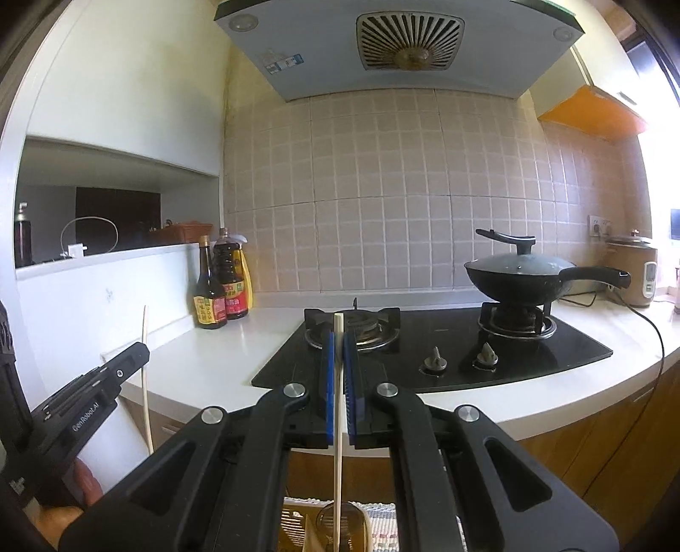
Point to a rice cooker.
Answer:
(633,271)

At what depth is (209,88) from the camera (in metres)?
0.697

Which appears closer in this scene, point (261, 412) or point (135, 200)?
point (261, 412)

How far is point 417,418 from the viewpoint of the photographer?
6.8 cm

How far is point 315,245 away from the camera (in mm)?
866

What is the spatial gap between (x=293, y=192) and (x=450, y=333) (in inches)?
25.83

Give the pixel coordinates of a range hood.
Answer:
(404,46)

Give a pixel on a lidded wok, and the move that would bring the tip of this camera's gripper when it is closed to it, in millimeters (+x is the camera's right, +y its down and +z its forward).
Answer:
[517, 277], offset (349, -36, 298)

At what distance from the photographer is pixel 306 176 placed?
0.834 meters

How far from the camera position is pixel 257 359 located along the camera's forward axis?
0.499m

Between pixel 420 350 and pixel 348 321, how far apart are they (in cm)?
17.7

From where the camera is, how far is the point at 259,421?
6.4 centimetres

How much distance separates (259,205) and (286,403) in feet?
2.933

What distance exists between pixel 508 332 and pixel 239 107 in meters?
1.160

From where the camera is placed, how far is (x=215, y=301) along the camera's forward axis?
679 millimetres

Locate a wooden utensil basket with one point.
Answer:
(296, 520)

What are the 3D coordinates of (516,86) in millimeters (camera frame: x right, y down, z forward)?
(632, -677, 580)

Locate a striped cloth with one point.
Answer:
(380, 515)

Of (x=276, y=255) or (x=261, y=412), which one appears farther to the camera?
(x=276, y=255)

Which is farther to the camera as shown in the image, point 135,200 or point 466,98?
point 135,200

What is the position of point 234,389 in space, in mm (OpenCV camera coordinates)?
(-175, 190, 387)

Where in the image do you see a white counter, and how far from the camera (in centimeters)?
(221, 361), 48.9 centimeters

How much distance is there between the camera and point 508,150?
0.705 meters
